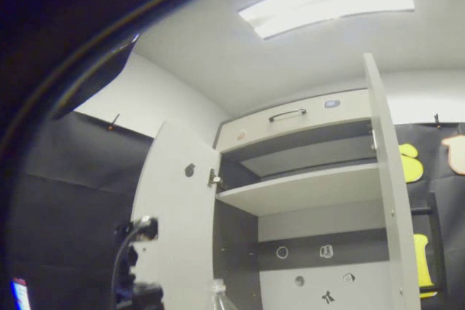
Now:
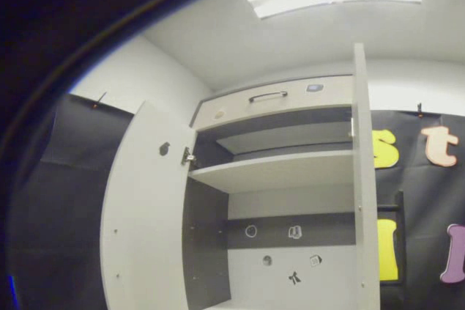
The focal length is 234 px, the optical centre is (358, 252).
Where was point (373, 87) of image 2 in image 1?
[391, 100]
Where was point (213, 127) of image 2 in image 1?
[236, 148]
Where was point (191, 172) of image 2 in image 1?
[218, 194]
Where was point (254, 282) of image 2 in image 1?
[287, 303]
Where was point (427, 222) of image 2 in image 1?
[458, 234]
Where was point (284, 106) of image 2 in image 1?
[304, 124]
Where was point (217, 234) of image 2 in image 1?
[248, 257]
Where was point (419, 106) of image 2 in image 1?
[436, 117]
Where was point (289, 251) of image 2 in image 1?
[321, 271]
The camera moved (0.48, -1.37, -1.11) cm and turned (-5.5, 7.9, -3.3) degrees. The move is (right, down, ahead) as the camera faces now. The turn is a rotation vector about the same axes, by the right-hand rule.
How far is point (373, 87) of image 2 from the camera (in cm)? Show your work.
Match in image 1: (391, 100)
Lens distortion: too large to triangulate
Depth by eye ≈ 107.8 cm
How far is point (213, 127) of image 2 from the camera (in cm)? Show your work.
Match in image 1: (236, 148)
Lens distortion: too large to triangulate
Depth by eye ≈ 47.7 cm
